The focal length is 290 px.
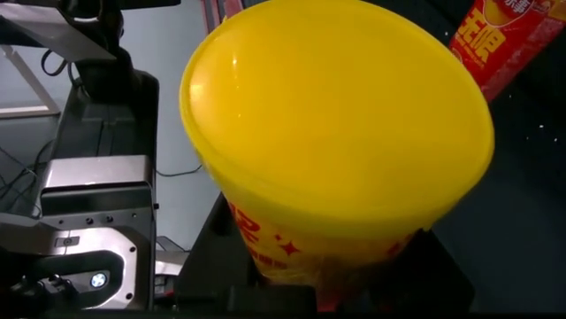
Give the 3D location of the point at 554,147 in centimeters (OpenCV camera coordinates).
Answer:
(30.5, -1.4, 31.8)

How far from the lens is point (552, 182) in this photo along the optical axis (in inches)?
12.54

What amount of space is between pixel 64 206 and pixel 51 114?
1391 mm

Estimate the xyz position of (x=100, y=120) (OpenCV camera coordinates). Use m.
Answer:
(-0.337, -0.074, 0.532)

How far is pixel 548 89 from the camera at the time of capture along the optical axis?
32.5 cm

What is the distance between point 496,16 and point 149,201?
1.686 feet

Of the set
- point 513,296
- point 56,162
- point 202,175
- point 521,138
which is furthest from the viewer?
point 202,175

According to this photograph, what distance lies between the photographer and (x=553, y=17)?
0.703ft

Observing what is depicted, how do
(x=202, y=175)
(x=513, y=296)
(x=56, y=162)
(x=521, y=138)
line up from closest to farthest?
(x=513, y=296)
(x=521, y=138)
(x=56, y=162)
(x=202, y=175)

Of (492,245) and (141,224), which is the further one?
(141,224)

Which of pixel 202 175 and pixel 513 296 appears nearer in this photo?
pixel 513 296

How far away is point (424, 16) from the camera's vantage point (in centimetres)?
47.7

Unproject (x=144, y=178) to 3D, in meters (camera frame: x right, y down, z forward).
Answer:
(-0.230, 0.031, 0.482)

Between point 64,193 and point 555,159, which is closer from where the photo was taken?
point 555,159

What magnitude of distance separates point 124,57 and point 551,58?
62.2 cm

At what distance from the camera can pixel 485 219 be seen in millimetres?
285

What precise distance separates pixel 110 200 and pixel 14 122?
4.944 ft

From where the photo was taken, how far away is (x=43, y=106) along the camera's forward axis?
1.506 metres

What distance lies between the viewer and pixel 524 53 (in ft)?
0.780

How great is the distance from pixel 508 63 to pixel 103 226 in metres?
0.571

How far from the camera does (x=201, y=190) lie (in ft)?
4.749

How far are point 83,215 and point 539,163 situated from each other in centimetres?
64.7

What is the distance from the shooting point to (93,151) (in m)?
0.496
